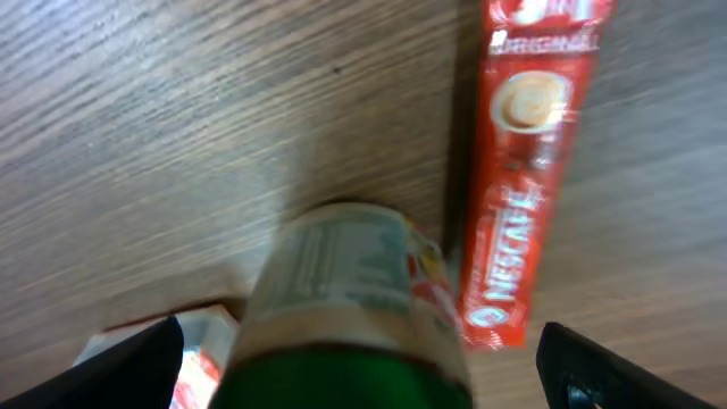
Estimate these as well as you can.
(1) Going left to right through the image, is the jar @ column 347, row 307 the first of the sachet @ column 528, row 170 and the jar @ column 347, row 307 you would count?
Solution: yes
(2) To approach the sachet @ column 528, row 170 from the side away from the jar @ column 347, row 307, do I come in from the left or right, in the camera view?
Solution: right
